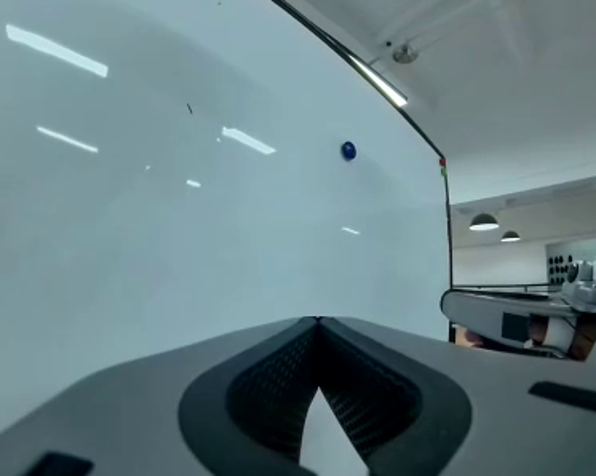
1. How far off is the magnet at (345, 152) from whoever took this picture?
0.351m
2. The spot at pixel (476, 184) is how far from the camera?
2.476m
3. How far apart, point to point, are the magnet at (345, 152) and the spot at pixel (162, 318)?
0.318m
